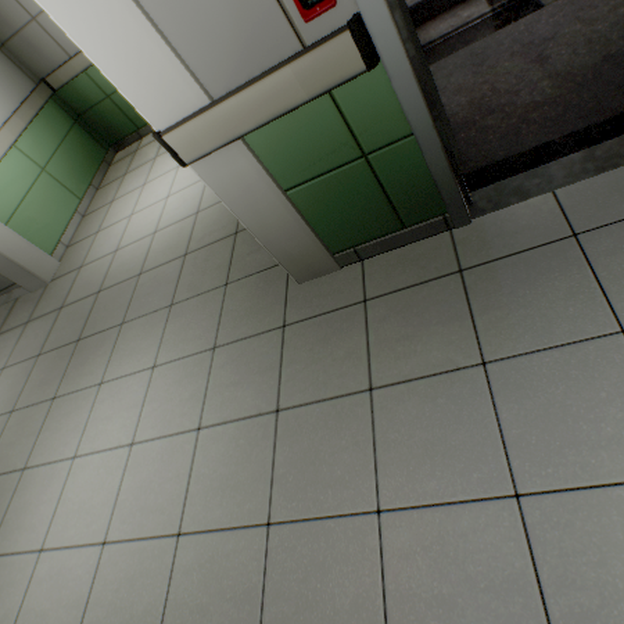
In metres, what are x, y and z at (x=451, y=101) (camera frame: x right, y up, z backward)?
(0.92, 1.40, -2.83)

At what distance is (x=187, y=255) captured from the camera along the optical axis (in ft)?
11.5

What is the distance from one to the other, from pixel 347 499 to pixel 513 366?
84 cm

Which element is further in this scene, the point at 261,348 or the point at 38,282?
the point at 38,282

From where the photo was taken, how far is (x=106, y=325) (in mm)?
3553

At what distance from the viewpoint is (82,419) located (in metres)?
3.03

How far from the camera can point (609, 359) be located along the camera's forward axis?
62.2 inches

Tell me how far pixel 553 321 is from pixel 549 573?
874mm

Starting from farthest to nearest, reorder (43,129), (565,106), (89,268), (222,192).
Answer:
(43,129), (89,268), (565,106), (222,192)

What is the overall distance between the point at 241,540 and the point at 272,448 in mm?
386

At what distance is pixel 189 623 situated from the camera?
6.20 ft

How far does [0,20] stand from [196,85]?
4.76m

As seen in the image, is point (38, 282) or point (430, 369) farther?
point (38, 282)

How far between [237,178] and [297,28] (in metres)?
0.70

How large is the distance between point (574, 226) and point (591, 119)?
70 cm

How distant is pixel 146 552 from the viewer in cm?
219

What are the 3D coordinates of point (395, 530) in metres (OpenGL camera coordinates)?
(0.31, -0.78, -1.66)

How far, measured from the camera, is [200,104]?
1737mm

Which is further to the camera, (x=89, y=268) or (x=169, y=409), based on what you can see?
(x=89, y=268)

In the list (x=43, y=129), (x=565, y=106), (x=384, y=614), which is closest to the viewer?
(x=384, y=614)

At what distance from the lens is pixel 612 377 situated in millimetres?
1547

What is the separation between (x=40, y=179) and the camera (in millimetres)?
4863

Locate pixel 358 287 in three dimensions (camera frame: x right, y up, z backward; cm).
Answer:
(25, 14, -238)
